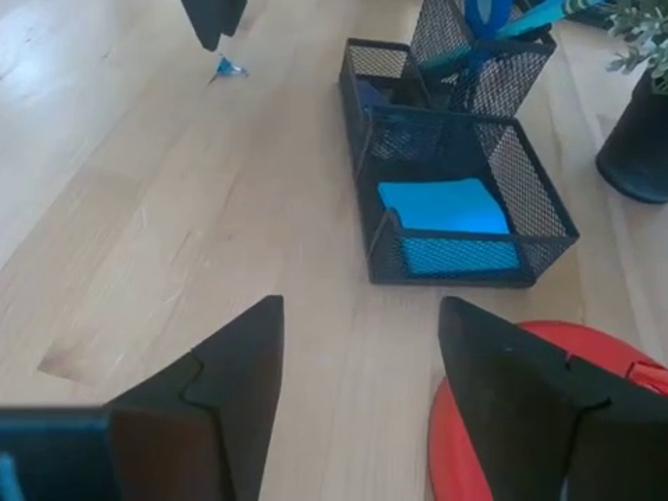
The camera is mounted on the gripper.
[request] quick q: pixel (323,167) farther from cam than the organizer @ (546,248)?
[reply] yes
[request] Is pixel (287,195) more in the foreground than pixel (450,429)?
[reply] no
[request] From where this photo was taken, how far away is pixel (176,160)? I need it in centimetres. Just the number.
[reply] 30
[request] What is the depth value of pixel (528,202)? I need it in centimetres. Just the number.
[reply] 30
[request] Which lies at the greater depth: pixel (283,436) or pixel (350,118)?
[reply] pixel (350,118)
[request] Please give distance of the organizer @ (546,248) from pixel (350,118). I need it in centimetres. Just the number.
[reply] 17
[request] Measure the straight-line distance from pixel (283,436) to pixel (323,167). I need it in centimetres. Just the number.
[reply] 18
